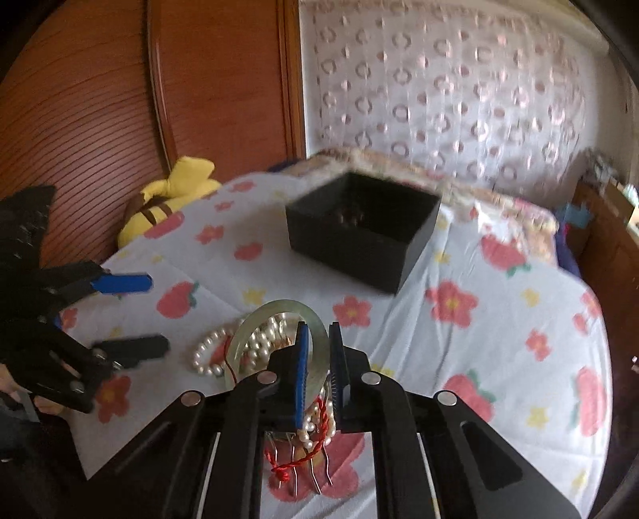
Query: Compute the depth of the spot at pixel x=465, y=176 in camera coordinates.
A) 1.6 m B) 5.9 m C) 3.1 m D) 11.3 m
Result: A) 1.6 m
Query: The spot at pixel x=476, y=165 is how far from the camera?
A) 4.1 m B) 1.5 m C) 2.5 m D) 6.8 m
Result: B) 1.5 m
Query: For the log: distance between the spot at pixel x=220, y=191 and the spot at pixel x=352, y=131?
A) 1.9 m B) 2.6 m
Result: A) 1.9 m
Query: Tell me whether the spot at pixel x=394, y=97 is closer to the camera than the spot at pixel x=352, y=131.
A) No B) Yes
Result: B) Yes
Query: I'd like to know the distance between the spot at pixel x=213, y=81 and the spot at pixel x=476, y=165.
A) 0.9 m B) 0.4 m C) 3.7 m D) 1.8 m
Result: D) 1.8 m
